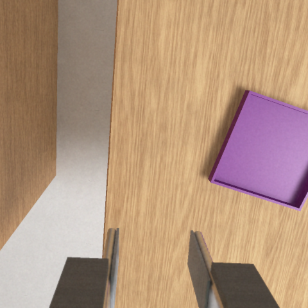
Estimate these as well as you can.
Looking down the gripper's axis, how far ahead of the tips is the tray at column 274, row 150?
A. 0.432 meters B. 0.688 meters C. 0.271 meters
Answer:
C
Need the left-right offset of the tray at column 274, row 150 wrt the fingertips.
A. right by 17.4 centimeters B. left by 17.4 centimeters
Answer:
A
